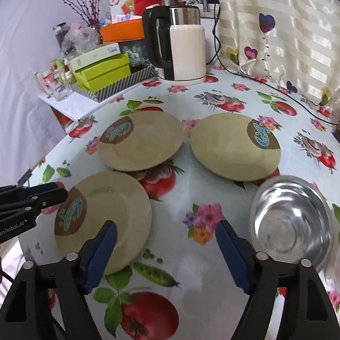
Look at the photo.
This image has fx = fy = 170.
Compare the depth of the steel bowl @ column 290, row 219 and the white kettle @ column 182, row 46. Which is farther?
I think the white kettle.
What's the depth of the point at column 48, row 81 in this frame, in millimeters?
Looks like 454 mm.
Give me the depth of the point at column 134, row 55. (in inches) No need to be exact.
Somewhere near 20 in.
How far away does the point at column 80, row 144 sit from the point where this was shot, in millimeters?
That's 313 mm.
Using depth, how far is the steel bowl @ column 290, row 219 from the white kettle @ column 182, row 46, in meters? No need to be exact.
Straight line: 0.42 m.
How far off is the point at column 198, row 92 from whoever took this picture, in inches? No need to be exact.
Approximately 15 in.
